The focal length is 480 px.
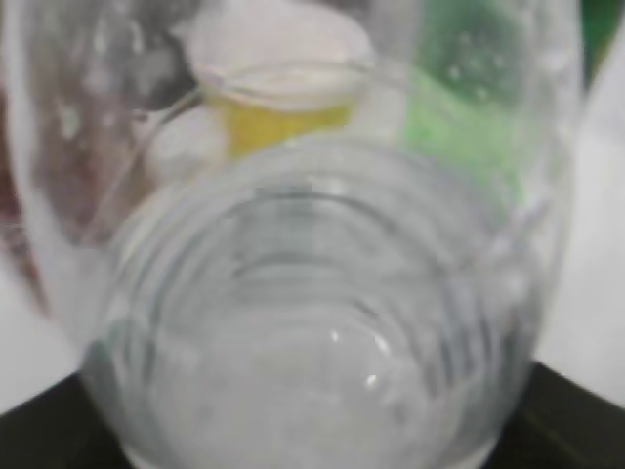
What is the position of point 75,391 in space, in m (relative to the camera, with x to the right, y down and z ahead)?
(-0.037, 0.027, 0.074)

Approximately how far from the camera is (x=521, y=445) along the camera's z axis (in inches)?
2.53

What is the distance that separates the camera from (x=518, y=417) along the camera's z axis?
0.217ft

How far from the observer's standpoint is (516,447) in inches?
2.59

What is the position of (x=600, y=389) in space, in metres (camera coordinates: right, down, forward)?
(0.119, 0.072, 0.201)

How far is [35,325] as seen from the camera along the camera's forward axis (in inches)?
7.93

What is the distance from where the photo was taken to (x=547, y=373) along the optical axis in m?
0.08

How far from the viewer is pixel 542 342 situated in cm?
21.6

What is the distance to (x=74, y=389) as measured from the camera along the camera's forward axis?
7.5cm

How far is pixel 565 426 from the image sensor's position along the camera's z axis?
62 millimetres

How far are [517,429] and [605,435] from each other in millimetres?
11

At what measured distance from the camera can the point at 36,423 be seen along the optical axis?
0.212 ft

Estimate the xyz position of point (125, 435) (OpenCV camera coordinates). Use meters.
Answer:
(-0.029, 0.034, 0.075)
